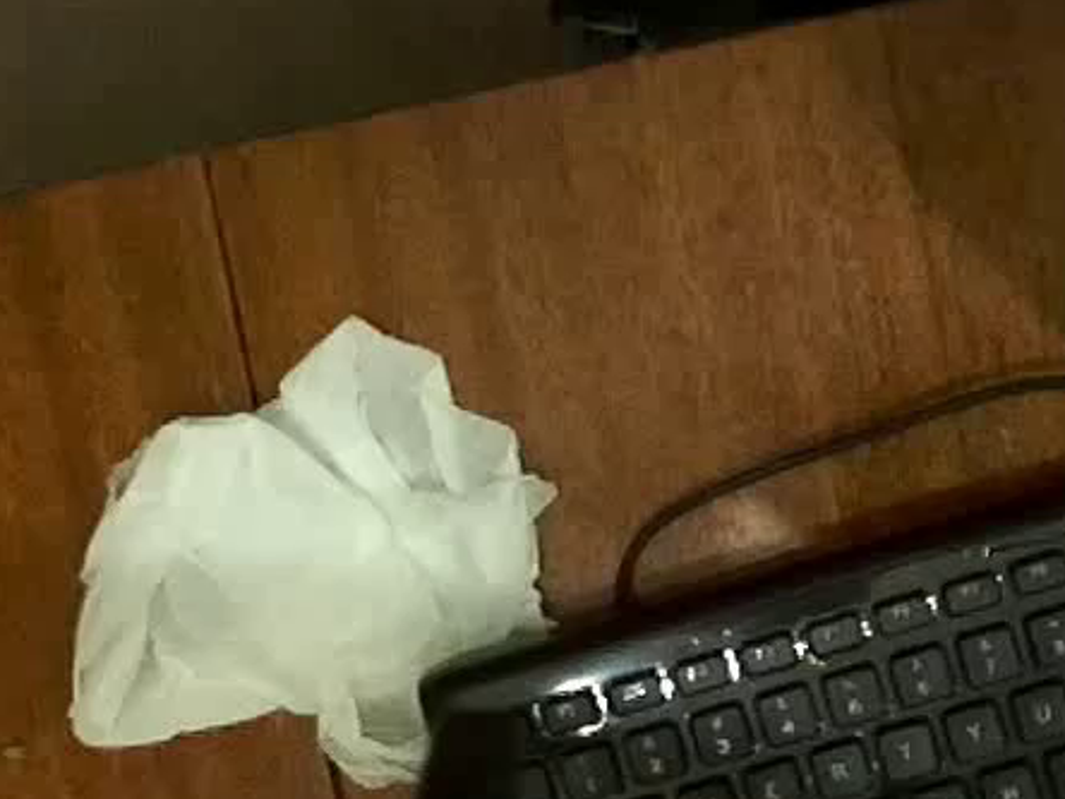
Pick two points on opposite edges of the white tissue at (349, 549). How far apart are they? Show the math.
Physical size: about 12.4 cm
Opposite edges: (104, 513), (536, 577)
Size in pixels = sqrt((536 - 104)^2 + (577 - 513)^2) = 437 px
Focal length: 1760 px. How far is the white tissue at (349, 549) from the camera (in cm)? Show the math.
Depth = focal length * physical size / size in pixels = 1760 * 12.4 / 437 = 49.9 cm
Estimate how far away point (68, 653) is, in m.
0.53
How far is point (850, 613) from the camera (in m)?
0.48
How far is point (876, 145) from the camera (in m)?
0.49
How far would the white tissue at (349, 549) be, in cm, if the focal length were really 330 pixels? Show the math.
Depth = focal length * physical size / size in pixels = 330 * 12.4 / 437 = 9.4 cm
